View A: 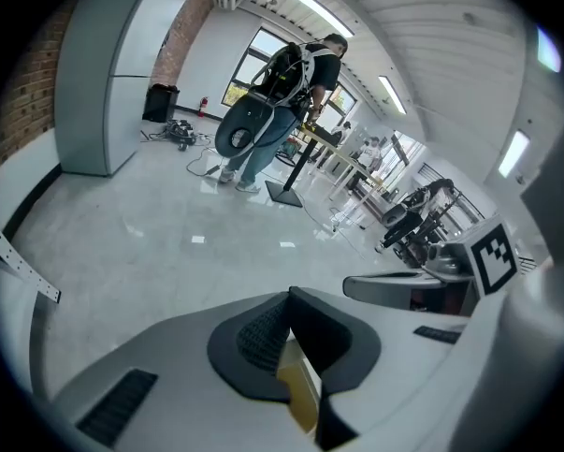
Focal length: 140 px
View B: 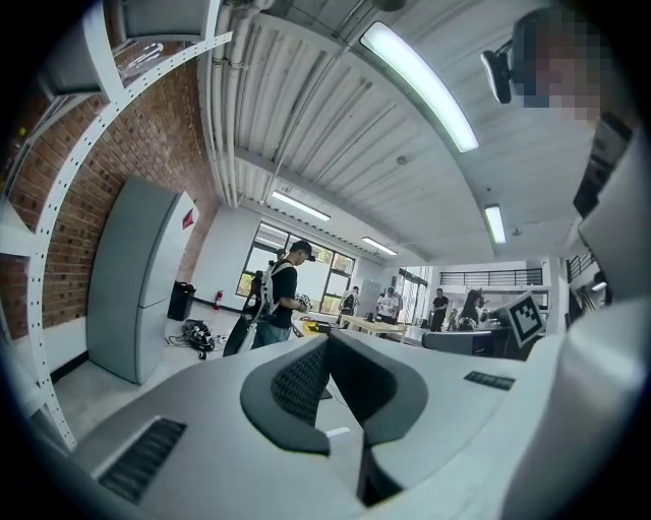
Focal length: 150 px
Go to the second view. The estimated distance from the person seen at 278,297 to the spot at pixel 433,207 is 2.754 m.
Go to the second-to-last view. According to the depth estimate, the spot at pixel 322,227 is 1.492 m from the camera.
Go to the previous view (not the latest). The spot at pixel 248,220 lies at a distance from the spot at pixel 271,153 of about 0.553 m.
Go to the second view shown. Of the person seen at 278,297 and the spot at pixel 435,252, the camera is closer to the person seen at 278,297.
